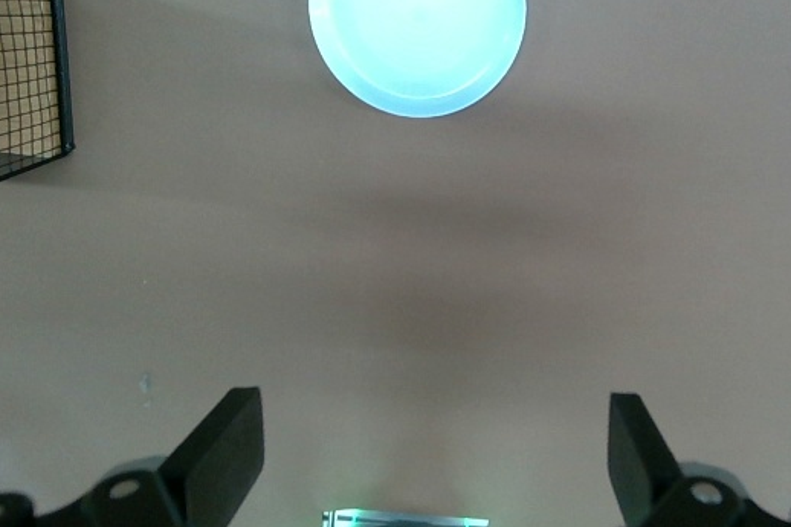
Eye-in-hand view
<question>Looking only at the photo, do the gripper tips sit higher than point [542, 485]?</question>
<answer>Yes.</answer>
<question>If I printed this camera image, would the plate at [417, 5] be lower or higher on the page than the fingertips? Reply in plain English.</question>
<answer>The plate at [417, 5] is higher in the camera image.</answer>
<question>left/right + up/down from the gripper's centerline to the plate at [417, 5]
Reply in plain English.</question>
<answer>Shift 41 mm to the left and 181 mm up.</answer>
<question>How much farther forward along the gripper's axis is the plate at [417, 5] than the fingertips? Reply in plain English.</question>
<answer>Around 379 mm forward.</answer>
